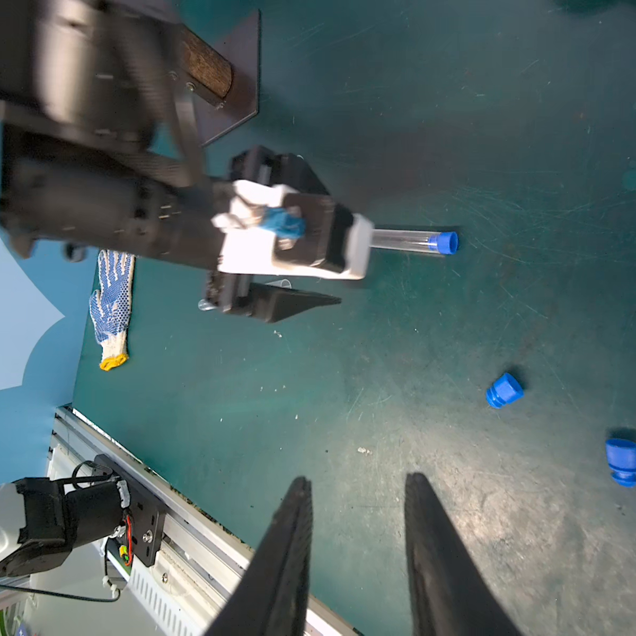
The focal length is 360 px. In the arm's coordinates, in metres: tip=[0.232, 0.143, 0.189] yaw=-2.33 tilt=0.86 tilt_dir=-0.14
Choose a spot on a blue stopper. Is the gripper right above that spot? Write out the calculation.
Blue stopper: pixel (623, 451)
Going straight down, the gripper lands at: (501, 426)
Offset right in the picture ≈ 0.065 m
Offset up in the picture ≈ -0.007 m
Picture right, in the arm's axes = (cos(yaw), sin(yaw)) = (cos(-2.33), sin(-2.33)) = (-0.688, -0.725)
Picture up, in the arm's axes = (-sin(yaw), cos(yaw)) = (0.725, -0.688)
Move = offset right × picture right + offset up × picture up = 0.065 × (-0.688, -0.725) + (-0.007) × (0.725, -0.688) = (-0.050, -0.042) m
Target = tip + move = (0.232, 0.143) + (-0.050, -0.042) = (0.182, 0.101) m
Length of the move = √((-0.050)² + (-0.042)²) = 0.065 m
Lined up (within 0.02 m)? 0.065 ≥ 0.02, so no
